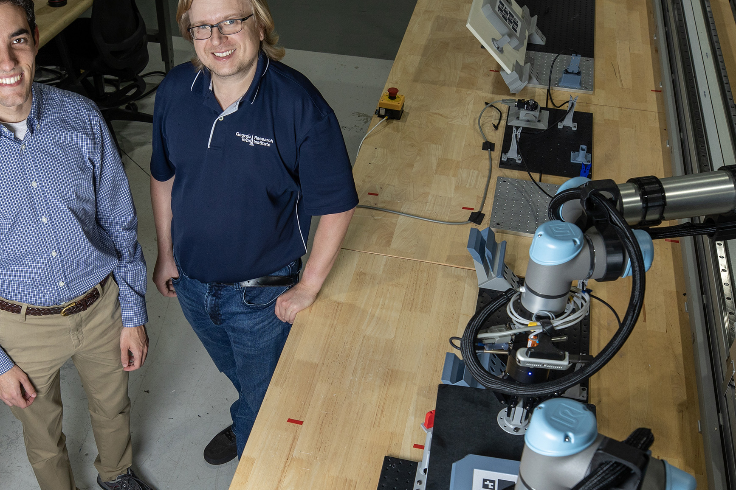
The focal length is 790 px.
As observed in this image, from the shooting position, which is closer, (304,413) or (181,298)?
(304,413)

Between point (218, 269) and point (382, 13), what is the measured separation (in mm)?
4374

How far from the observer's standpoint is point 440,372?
192 cm

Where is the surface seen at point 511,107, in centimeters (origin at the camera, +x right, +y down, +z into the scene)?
(50, -48, 301)

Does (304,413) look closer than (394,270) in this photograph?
Yes

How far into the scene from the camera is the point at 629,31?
377cm

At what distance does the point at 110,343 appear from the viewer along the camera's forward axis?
2.11 metres

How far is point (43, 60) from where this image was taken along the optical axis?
429cm

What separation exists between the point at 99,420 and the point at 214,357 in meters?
0.41

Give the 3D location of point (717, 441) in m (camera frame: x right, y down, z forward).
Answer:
(0.72, 0.41, 1.72)

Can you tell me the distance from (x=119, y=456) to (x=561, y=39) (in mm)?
2503

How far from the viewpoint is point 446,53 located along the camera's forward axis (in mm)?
3453

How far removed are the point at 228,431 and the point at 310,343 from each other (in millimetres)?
924

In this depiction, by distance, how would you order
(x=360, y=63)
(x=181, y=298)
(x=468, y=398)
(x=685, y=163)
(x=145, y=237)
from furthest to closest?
(x=360, y=63) → (x=145, y=237) → (x=685, y=163) → (x=181, y=298) → (x=468, y=398)

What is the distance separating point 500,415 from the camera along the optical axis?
139 cm

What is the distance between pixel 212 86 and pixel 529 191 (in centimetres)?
116

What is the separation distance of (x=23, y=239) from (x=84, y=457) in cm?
118

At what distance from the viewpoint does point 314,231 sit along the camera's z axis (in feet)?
7.21

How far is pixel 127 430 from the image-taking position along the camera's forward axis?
2.36m

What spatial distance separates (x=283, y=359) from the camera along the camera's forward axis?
6.31ft

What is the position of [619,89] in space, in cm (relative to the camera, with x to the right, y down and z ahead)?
(94, -58, 327)

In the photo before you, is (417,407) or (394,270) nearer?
(417,407)

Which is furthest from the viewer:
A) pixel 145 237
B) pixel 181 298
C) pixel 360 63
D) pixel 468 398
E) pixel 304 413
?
pixel 360 63
